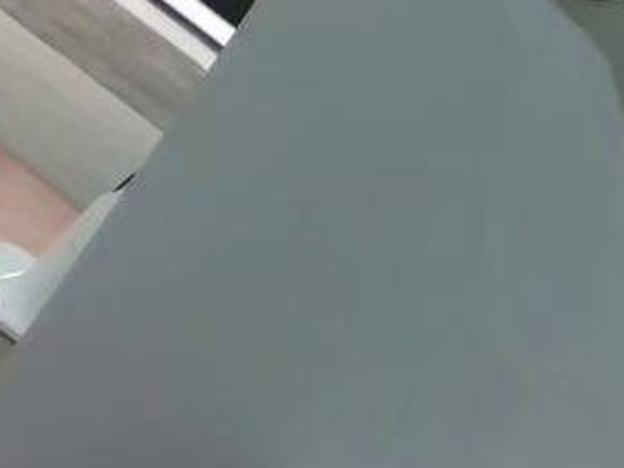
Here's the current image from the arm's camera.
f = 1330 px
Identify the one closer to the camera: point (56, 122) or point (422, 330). point (422, 330)
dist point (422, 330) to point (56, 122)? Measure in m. 3.71
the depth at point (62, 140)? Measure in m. 4.22
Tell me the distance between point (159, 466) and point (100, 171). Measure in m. 3.46
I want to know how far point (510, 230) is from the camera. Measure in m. 0.71
